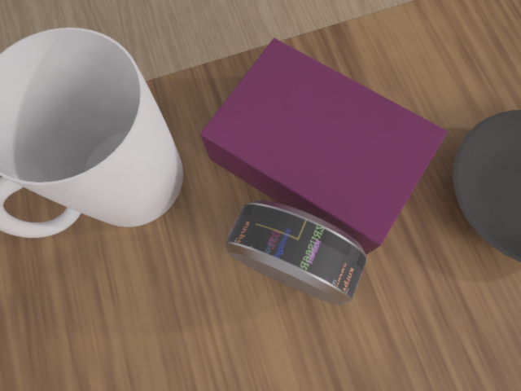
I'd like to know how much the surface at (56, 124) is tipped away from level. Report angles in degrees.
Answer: 87
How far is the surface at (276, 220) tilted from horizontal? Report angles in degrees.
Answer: 23
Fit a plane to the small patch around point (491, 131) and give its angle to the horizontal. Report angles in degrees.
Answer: 46
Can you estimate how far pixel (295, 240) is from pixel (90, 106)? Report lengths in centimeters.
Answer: 18.1
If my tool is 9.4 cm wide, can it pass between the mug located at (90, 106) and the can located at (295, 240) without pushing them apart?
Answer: No
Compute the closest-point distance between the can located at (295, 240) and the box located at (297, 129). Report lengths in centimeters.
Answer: 0.9
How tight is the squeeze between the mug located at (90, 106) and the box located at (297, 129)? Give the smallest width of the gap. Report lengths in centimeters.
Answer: 2.0
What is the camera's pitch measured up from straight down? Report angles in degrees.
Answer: 17
